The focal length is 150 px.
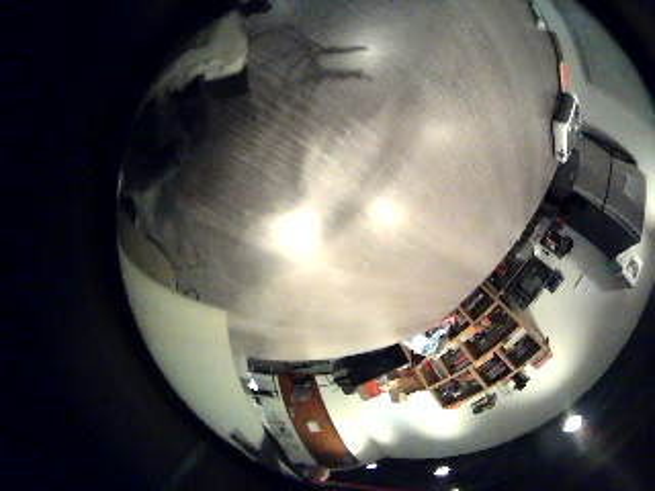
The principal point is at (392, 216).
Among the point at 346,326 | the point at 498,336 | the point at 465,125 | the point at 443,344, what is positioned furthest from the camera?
the point at 498,336

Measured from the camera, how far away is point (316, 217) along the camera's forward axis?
100mm

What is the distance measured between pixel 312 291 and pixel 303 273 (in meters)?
0.028

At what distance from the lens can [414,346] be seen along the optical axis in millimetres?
1044

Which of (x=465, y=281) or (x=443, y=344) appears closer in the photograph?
(x=465, y=281)

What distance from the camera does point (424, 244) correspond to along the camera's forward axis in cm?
17.0

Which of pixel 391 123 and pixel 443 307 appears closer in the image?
pixel 391 123

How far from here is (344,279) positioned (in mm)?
143

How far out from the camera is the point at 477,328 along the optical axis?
4.359ft

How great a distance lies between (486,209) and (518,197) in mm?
123

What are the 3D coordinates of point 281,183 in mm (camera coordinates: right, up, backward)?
(-68, 20, -79)

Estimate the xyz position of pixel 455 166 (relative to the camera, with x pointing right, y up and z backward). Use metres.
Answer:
(0.058, 0.046, -0.134)

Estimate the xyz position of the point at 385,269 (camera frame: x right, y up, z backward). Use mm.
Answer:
(-8, -57, -162)

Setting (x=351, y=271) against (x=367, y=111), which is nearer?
(x=367, y=111)

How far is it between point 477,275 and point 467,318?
1.651m

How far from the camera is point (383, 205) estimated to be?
0.121 m

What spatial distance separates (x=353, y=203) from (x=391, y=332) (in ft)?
1.055

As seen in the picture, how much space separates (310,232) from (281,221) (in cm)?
2.2

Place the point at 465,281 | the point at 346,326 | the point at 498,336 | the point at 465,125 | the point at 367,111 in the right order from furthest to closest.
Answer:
1. the point at 498,336
2. the point at 465,281
3. the point at 346,326
4. the point at 465,125
5. the point at 367,111

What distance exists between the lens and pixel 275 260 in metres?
0.100

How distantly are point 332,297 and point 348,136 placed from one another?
15.7 centimetres

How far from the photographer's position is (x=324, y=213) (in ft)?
0.335

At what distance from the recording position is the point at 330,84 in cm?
6.5
